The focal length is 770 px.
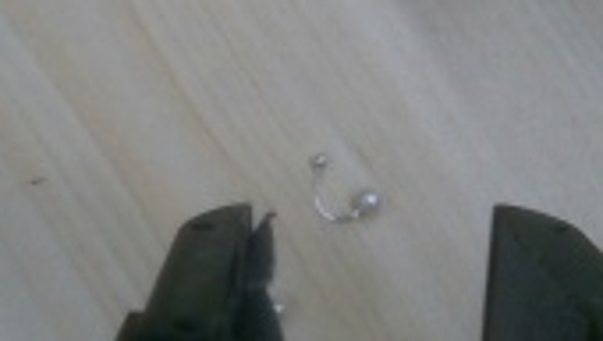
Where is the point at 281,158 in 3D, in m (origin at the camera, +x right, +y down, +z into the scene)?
(-0.004, -0.002, 0.152)

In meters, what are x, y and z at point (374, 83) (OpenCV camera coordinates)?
(0.014, -0.017, 0.154)

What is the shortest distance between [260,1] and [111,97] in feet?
0.115

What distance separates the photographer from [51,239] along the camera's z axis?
150mm

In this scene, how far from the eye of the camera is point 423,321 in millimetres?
150

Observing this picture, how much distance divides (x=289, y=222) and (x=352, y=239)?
0.043 ft

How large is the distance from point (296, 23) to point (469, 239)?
55mm

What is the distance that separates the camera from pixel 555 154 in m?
0.154

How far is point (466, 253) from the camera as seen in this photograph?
0.151 meters

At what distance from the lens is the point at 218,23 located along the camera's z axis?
0.155 meters

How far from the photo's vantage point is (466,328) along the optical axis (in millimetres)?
150

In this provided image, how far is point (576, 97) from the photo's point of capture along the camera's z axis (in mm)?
155

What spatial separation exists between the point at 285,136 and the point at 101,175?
0.037 metres

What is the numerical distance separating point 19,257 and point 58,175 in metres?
0.018

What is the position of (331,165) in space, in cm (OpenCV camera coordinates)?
(0.6, -0.1, 15.2)

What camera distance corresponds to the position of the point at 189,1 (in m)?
0.155

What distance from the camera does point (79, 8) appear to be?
15.4cm

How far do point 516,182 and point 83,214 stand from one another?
0.280ft
